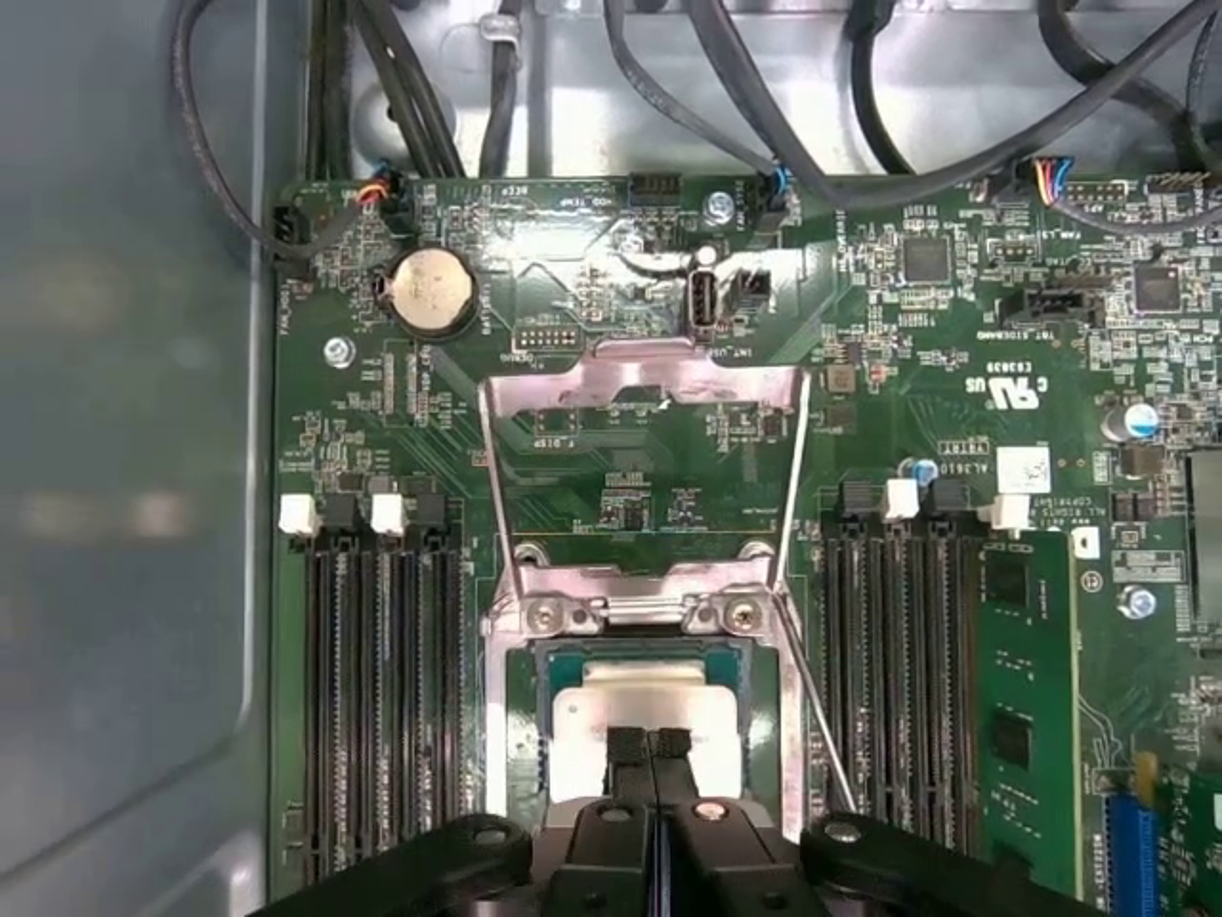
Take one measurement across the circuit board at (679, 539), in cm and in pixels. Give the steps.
Physical size ≈ 21.8 cm
Edge pixels: (285, 532), (1207, 549)
Apparent size = √((1207 - 285)² + (549 - 532)²) = 922 px
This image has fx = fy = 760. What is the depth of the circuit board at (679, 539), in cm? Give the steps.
Depth = focal length · physical size / apparent size = 760 · 21.8 / 922 = 18.0 cm
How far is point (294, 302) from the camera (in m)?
0.188
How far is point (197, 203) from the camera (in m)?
0.158
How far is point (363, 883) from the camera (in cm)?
9.2
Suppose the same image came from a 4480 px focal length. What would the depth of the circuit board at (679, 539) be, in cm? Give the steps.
Depth = focal length · physical size / apparent size = 4480 · 21.8 / 922 = 105.9 cm
